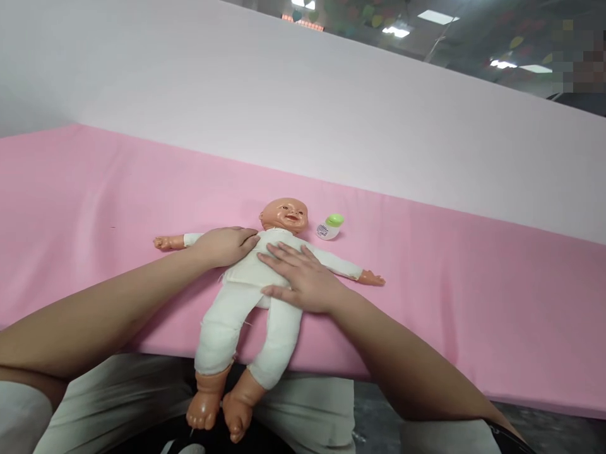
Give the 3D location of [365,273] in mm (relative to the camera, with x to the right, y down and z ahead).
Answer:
(143, 144, 474)

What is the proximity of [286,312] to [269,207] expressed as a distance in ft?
0.966

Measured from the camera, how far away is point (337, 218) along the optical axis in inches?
19.84

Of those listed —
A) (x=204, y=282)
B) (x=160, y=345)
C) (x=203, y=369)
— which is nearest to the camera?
(x=203, y=369)

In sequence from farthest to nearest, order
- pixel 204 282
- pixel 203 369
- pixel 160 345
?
pixel 204 282 > pixel 160 345 > pixel 203 369

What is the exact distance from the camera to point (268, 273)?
0.347m

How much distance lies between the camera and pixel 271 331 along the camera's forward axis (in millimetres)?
285

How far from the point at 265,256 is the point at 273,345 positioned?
171 mm

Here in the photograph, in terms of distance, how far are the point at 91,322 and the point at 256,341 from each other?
21.9 centimetres

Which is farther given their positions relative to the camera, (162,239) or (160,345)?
(162,239)

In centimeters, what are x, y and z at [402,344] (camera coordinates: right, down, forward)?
(14.2, 22.4, 29.8)

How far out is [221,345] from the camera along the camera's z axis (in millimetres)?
242

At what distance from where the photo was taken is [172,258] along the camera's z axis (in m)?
0.297

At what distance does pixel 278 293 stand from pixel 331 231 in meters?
0.277

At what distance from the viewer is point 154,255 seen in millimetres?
365

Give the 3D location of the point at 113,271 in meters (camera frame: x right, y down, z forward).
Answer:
(-0.339, 0.106, 0.318)

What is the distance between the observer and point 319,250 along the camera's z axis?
18.79 inches

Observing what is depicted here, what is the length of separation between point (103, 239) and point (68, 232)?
74 millimetres

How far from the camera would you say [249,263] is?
35.7 centimetres

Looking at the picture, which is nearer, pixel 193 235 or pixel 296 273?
pixel 296 273

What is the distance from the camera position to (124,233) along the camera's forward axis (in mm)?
387

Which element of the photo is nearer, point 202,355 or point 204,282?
point 202,355

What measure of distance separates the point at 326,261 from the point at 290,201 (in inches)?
7.89
